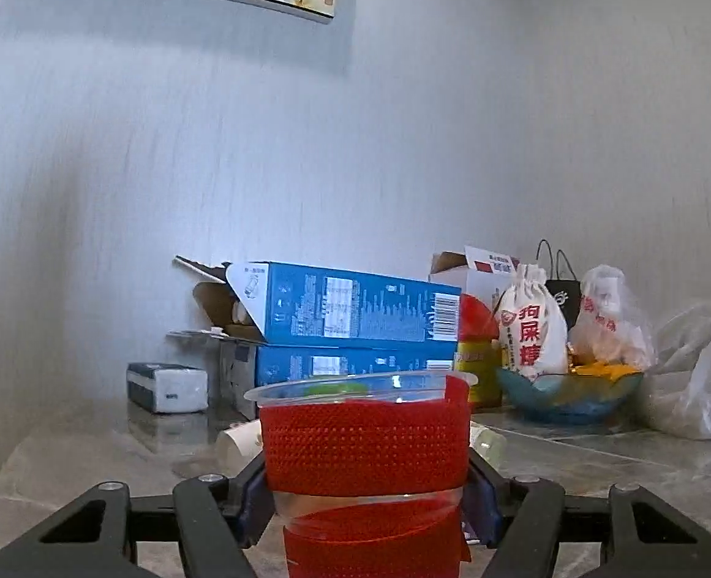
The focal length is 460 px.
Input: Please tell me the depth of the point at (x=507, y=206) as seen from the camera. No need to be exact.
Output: Close to 115 cm.
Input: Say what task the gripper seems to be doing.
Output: Gripping a plastic cup
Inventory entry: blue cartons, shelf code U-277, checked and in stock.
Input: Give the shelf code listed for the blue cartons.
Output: U-277
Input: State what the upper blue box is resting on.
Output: It is resting on another blue box.
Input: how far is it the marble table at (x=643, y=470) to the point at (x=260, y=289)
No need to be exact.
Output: ~47 cm
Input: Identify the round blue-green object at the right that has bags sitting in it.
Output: It is a bowl.
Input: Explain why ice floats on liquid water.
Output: Ice floats because it is less dense than liquid water.
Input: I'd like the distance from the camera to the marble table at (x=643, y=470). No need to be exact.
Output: The marble table at (x=643, y=470) sits about 35 cm away.
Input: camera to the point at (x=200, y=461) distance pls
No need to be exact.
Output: That's 37 cm.
